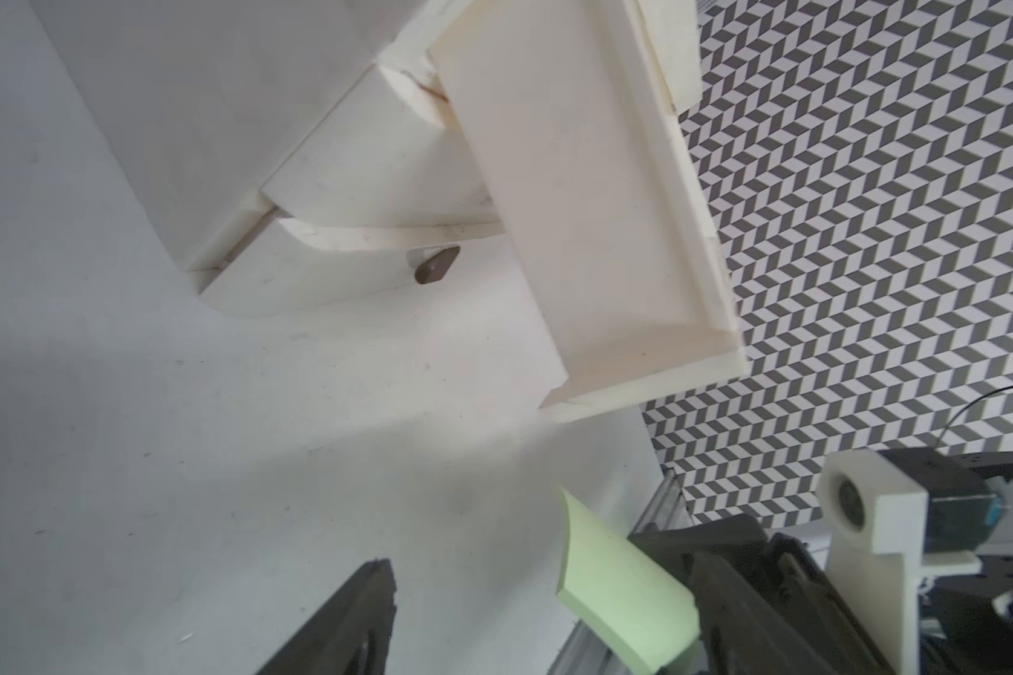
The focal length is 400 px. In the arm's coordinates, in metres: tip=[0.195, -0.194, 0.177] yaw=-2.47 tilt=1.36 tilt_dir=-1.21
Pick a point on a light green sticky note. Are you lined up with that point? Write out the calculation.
Light green sticky note: at (620, 576)
Going straight down, the gripper lands at: (198, 636)
Offset right in the image ≈ 0.088 m
Offset up in the image ≈ 0.016 m
Image right, in the arm's axes = (cos(yaw), sin(yaw)) = (cos(-2.47), sin(-2.47)) = (-0.783, -0.622)
Image up, in the arm's axes = (-sin(yaw), cos(yaw)) = (0.622, -0.783)
Move = offset right × image right + offset up × image up = 0.088 × (-0.783, -0.622) + 0.016 × (0.622, -0.783) = (-0.059, -0.067) m
Target = tip + move = (0.195, -0.194) + (-0.059, -0.067) = (0.136, -0.261) m
Length of the move = √((-0.059)² + (-0.067)²) = 0.089 m
Lined up (within 0.02 m)? 0.089 ≥ 0.02, so no
